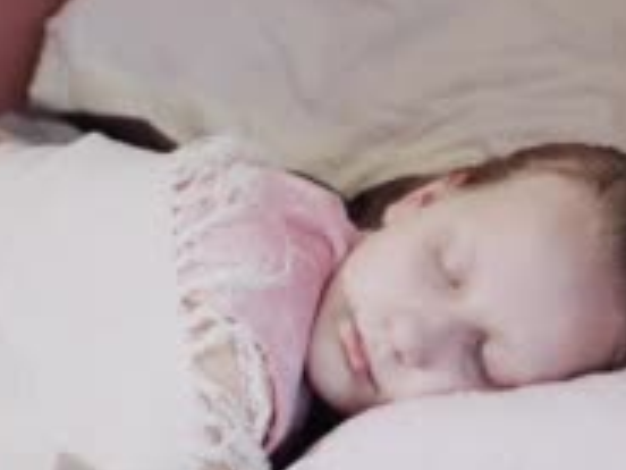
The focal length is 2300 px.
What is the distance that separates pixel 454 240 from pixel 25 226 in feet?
0.90

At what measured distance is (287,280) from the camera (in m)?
1.45

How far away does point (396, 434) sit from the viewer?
1343mm

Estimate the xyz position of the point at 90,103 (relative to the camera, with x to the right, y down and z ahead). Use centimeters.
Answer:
(-21, -12, 219)

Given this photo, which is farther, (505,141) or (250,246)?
(505,141)

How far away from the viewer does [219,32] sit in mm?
2210

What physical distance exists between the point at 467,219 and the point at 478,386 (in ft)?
0.36

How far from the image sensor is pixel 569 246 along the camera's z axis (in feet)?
4.85

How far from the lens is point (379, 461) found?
1329 mm

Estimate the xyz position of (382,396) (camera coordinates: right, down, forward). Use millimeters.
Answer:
(44, 103, 1474)

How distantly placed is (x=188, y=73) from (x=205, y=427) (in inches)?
35.6

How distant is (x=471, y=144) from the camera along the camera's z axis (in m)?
1.95

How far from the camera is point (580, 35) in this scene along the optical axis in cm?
204

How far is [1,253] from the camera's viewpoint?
149 centimetres

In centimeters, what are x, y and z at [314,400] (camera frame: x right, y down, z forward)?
(0, 11, 152)

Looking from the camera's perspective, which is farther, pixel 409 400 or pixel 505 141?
pixel 505 141

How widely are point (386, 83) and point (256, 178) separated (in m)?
0.62

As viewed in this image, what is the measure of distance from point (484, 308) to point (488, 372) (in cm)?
5

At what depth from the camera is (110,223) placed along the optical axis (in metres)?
1.45

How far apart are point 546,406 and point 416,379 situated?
0.14 meters

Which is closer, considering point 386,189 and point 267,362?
point 267,362
